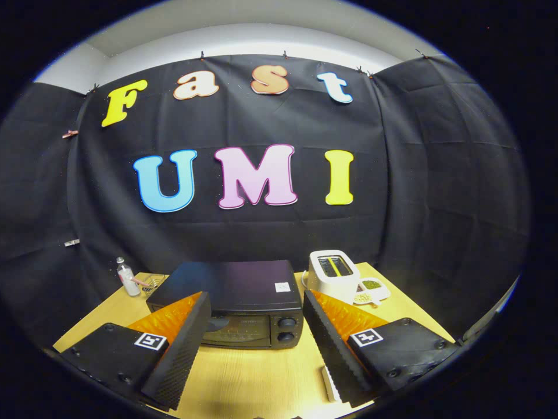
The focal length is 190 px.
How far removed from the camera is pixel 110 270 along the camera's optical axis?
0.682 m

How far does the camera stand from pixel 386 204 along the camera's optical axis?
1.048 metres

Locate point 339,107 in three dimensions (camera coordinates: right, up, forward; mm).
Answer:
(378, 690, 938)

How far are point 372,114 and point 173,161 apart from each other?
1.222m

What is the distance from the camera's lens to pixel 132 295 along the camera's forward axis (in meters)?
0.476

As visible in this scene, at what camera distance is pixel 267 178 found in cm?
88.5

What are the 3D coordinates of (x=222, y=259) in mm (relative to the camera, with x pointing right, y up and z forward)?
(-274, -284, 876)

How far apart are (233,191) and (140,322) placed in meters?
0.818

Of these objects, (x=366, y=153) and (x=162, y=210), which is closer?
(x=162, y=210)

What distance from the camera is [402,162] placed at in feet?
3.112

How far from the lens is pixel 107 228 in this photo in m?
0.700

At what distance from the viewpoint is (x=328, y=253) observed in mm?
561

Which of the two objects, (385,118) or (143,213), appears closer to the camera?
(143,213)

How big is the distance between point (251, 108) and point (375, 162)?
0.767 metres

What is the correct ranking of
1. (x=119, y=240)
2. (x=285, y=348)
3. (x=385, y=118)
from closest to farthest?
(x=285, y=348) → (x=119, y=240) → (x=385, y=118)

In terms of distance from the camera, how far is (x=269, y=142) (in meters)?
0.870

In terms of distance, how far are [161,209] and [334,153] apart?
0.935 metres

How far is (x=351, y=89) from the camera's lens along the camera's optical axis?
94.6 cm

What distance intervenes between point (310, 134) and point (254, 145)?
0.302 meters

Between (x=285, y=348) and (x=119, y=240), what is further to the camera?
(x=119, y=240)

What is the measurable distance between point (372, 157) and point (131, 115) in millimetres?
1417

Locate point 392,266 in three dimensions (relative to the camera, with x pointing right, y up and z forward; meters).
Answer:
(0.742, -0.403, 1.017)

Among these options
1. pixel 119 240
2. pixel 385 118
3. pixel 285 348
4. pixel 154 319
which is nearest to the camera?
pixel 154 319
